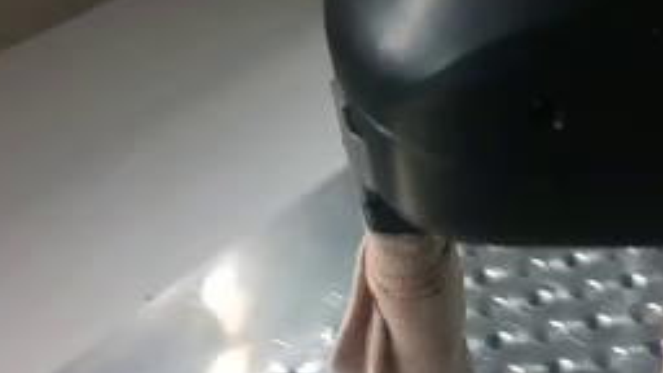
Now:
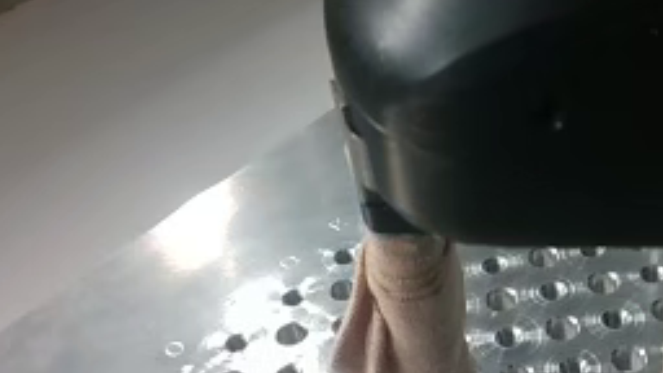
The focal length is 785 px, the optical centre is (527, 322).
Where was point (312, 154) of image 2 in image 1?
[262, 258]
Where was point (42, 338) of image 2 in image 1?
out of view
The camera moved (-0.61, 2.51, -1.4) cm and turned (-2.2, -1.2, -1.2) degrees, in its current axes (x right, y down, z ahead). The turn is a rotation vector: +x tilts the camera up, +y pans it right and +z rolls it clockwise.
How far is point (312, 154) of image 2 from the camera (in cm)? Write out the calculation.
Same point in image 1: (262, 258)
Lens distortion: small
Corrected for the turn = (262, 258) rotated by (2.2, 1.2, 1.2) degrees = (281, 223)
Parallax in y = 223 − 154 = 69 px
Pixels from centre = 223 − 322 = -99 px
Depth = (focal length × move down − pixels from centre × move ahead) / parallax = (785 × 2.51 − (-99) × (-1.4)) / 69 = (1970.35 − 138.6) / 69 = 1831.75 / 69 = 26.5 cm
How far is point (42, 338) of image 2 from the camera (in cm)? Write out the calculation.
Same point in image 1: out of view, so can't triangulate
Estimated depth ≈ 21.8 cm
